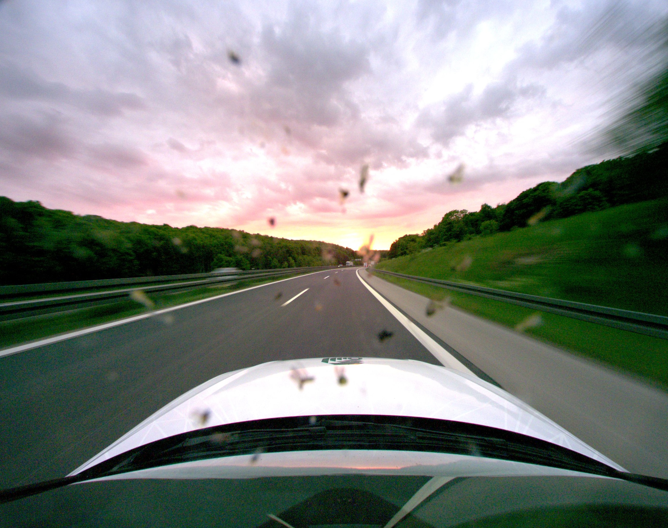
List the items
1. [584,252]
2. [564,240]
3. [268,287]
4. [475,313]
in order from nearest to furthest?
[475,313] → [584,252] → [564,240] → [268,287]

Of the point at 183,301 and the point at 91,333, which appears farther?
the point at 183,301

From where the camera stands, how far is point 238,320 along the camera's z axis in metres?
6.90

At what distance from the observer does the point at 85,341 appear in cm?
509

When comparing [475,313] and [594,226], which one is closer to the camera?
[475,313]

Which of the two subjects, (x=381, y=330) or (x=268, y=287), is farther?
(x=268, y=287)

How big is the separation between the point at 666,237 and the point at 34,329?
16854 mm

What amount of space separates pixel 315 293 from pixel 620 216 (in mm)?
13983

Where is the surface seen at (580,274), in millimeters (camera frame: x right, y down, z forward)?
(7977, 384, 8234)

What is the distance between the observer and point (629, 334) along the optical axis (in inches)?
178

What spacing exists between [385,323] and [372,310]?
1843mm

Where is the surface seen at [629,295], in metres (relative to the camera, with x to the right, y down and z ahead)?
(7.44, 0.82, 6.38)

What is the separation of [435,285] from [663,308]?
644 centimetres

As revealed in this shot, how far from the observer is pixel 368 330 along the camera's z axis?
19.0 feet

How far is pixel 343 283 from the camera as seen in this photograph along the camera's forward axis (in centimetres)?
2020

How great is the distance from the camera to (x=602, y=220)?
442 inches

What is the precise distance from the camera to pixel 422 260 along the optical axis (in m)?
30.0

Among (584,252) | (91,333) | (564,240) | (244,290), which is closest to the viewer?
(91,333)

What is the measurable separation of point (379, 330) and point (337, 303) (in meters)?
4.19

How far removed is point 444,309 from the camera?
803cm

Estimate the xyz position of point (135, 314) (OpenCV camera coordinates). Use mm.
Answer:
(-6534, 1643, 8045)

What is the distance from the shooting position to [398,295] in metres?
12.2

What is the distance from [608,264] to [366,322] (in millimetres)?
7931
